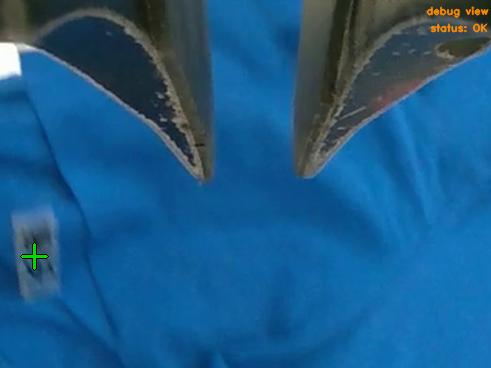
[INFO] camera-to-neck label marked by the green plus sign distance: 242 millimeters
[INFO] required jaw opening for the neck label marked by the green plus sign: 16 millimeters
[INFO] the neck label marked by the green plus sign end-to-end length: 36 millimeters
